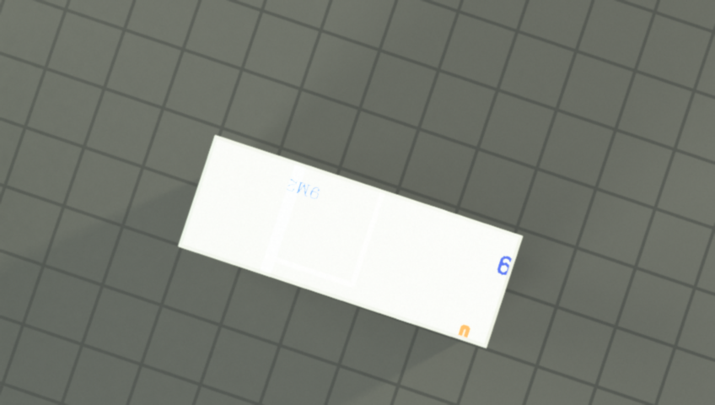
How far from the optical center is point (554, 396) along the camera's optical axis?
548 mm

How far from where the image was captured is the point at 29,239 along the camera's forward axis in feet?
1.804

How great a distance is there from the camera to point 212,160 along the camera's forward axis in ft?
1.507

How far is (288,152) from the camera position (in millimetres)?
551

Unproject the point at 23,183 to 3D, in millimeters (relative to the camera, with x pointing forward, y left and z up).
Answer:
(550, 88, 5)

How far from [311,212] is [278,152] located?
9.4cm

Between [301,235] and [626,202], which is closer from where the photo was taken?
[301,235]

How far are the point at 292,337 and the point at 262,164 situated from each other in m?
0.099

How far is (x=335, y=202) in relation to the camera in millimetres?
459

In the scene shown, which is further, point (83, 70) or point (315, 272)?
point (83, 70)

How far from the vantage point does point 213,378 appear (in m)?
0.548

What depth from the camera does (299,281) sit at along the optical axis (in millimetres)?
458

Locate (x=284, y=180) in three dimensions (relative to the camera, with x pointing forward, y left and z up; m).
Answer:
(0.459, 0.016, 0.005)

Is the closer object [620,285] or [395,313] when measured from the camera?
[395,313]

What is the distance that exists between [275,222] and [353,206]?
0.017 metres

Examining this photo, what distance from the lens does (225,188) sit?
18.07 inches

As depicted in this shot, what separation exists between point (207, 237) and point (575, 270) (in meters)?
0.128
